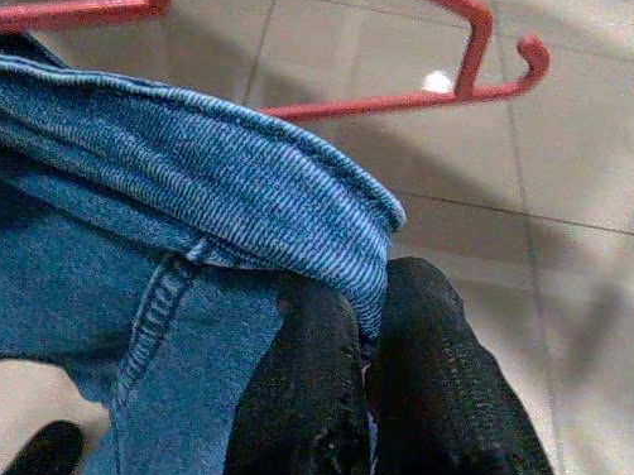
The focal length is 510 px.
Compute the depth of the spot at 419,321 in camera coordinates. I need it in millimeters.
Roughly 72 mm
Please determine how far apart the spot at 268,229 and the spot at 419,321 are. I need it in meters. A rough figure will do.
Roughly 0.03 m
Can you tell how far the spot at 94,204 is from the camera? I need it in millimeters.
Roughly 117 mm
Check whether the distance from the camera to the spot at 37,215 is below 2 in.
No
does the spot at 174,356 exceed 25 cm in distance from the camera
No
